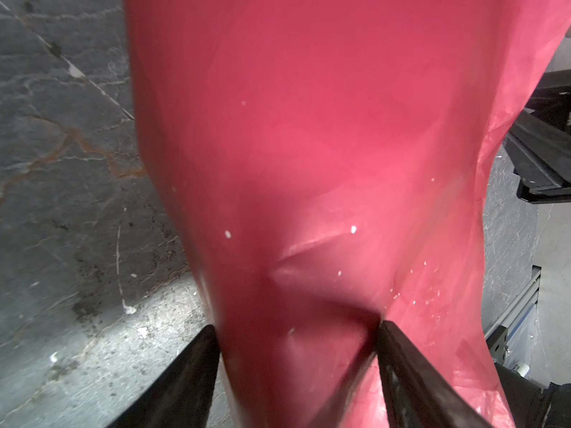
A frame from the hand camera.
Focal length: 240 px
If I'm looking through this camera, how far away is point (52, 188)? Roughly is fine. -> around 0.10 m
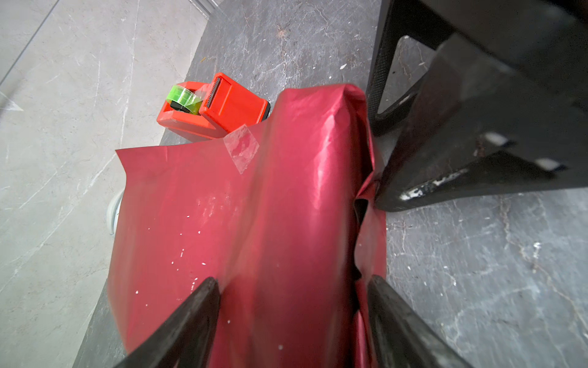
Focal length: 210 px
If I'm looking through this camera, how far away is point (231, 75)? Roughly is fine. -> around 0.35 m
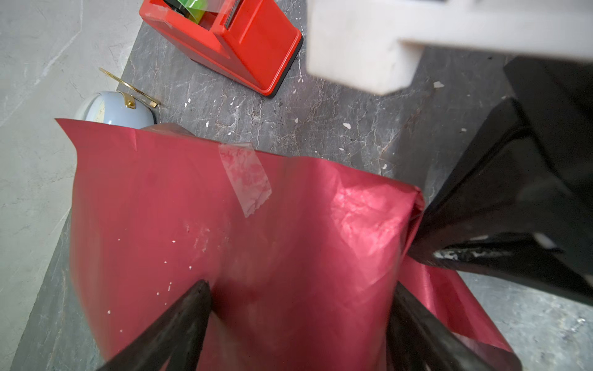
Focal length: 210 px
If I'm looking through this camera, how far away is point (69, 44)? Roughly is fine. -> around 0.33 m
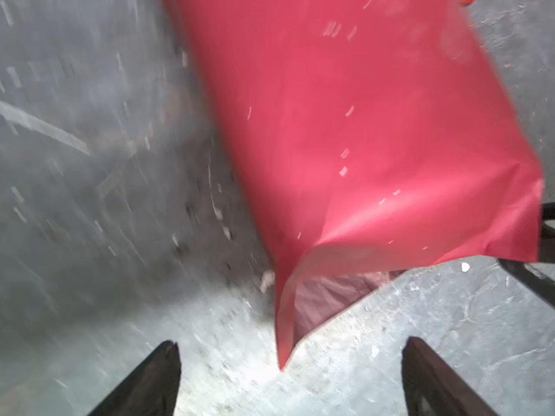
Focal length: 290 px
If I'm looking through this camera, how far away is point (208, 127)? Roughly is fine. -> around 0.18 m
